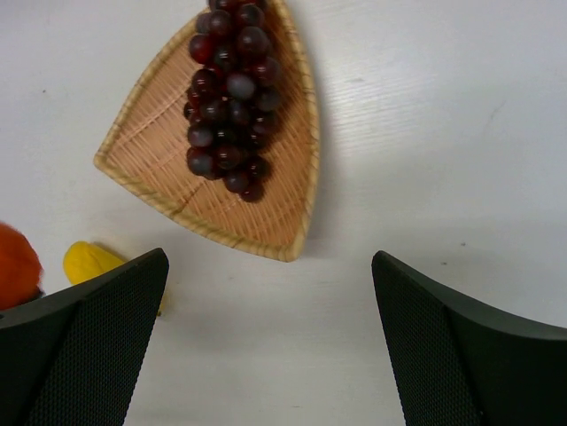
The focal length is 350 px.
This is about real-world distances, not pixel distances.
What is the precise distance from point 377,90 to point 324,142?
2.40 inches

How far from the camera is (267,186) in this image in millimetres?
307

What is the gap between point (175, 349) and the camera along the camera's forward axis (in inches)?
15.37

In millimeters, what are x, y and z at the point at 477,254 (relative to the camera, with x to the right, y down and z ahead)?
(160, 30, 286)

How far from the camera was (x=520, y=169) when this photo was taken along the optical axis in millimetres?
267

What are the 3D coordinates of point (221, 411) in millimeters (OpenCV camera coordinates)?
(-69, 216, 386)

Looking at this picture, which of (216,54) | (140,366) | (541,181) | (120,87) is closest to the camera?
(140,366)

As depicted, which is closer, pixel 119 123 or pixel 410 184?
pixel 410 184

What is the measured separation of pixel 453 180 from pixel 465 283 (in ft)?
0.289

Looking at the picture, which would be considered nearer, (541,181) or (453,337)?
(453,337)

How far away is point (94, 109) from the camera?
37.1 centimetres

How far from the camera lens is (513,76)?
0.259 meters

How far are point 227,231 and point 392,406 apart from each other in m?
0.228

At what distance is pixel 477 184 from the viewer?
0.911 ft

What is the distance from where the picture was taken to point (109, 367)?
0.101 metres

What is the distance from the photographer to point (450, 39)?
0.876ft

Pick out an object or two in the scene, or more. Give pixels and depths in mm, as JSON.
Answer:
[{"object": "white tabletop", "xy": [443, 134], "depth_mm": 279}, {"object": "fruit bowl", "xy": [151, 160], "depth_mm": 336}]

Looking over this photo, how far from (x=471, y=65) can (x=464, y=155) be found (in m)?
0.069
